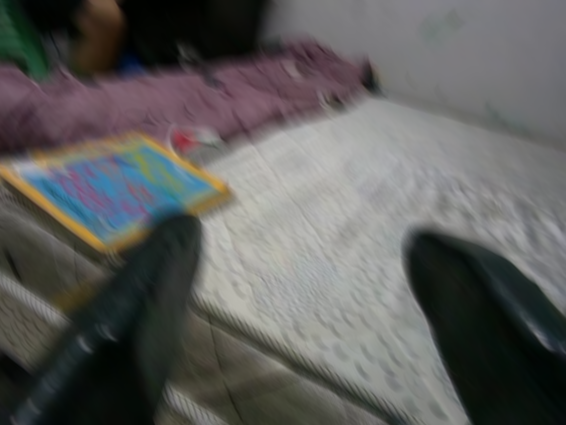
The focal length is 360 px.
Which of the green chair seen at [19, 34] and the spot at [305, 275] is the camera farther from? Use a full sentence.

As for the green chair seen at [19, 34] and the spot at [305, 275], the farther away is the green chair seen at [19, 34].

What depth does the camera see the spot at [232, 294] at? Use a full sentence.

The distance from the camera to the spot at [232, 294] is 12 inches.

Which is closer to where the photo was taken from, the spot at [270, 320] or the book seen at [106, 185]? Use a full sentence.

Of the two, the spot at [270, 320] and the book seen at [106, 185], the one nearest the camera is the spot at [270, 320].

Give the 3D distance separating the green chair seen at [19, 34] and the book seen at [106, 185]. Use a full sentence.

As the crow flies, the green chair seen at [19, 34] to the book seen at [106, 185] is 37 inches.

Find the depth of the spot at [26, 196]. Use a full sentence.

The depth of the spot at [26, 196] is 13 inches.

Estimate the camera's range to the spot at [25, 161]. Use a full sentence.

The depth of the spot at [25, 161] is 15 inches.

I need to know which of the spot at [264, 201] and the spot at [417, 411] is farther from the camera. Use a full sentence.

Ranking the spot at [264, 201] and the spot at [417, 411] by depth, the farther comes out as the spot at [264, 201].

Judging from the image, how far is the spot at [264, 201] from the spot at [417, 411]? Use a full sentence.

Going straight from the spot at [264, 201] to the spot at [417, 411] covers 11 inches.

